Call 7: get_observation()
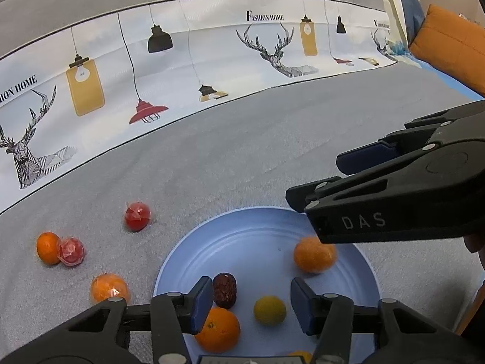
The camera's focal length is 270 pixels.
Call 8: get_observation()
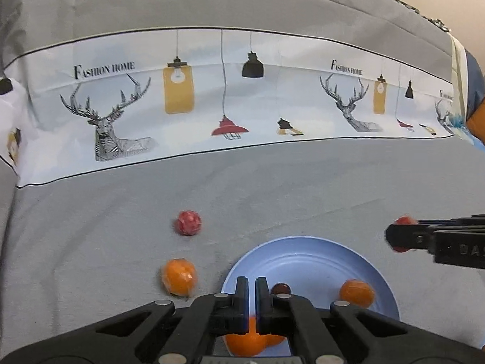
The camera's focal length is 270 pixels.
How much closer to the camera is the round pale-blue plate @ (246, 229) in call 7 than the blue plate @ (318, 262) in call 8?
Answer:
4.6 centimetres.
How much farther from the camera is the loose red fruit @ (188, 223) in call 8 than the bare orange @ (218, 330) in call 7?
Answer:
13.9 centimetres.
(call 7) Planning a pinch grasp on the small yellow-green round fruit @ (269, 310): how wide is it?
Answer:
2.9 centimetres.
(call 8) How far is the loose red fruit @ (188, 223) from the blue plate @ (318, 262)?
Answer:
17.1 centimetres.
